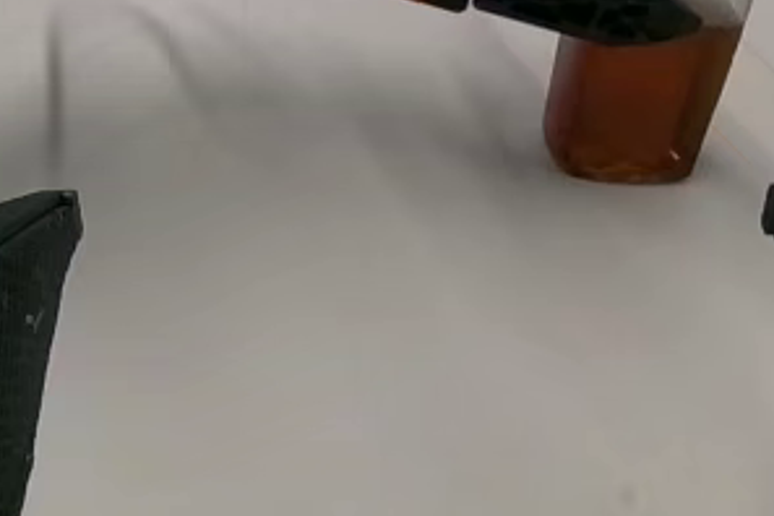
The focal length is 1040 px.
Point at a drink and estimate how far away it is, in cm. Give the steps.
Position in the image: (629, 113)
Endpoints: (548, 104), (715, 104)
Apparent size = 715 − 548 = 167 px
True size ≈ 5.8 cm
Distance from the camera = focal length × true size / apparent size = 1040 × 5.8 / 167 = 36.1 cm
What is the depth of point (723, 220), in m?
0.363
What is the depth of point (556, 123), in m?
0.377
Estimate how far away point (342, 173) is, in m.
0.372
